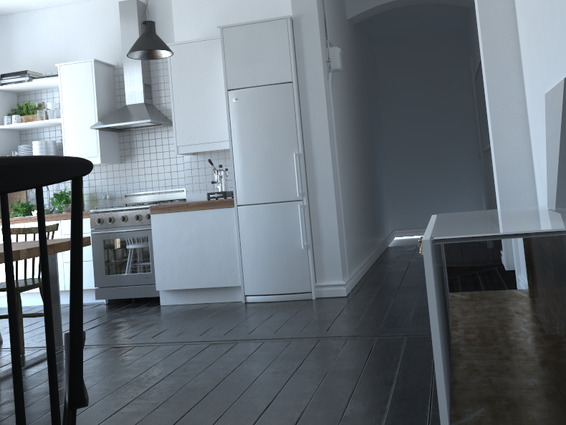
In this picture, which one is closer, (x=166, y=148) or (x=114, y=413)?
(x=114, y=413)

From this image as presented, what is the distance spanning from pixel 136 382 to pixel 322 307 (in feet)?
6.08

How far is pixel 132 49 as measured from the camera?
5.07 meters

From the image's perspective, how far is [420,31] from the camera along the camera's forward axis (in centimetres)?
929

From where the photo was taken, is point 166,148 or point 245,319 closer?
point 245,319

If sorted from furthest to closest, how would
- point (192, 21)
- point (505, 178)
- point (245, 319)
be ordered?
point (192, 21), point (245, 319), point (505, 178)

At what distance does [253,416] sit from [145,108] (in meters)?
4.07

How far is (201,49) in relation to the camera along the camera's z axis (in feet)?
18.8

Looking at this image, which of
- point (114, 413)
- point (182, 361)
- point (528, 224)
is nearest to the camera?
point (528, 224)

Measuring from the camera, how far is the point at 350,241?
583cm

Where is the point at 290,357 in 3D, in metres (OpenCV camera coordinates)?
(0.04, 0.79, 3.59)

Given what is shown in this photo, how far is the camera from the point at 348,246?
5.70 meters

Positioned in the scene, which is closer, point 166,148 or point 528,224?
point 528,224

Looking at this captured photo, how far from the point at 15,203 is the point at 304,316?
152 inches

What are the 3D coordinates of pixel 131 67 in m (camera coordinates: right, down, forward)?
(-1.53, -1.46, 6.28)

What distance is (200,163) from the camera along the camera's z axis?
6207 mm

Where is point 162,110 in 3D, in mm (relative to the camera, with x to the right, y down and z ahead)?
(-1238, -1044, 6436)

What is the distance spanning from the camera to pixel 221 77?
5699mm

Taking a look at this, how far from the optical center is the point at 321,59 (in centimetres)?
521

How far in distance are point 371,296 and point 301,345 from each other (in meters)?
1.47

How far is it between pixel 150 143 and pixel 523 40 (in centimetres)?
419

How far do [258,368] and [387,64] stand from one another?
7302 millimetres

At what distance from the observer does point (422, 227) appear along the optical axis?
9.80 metres
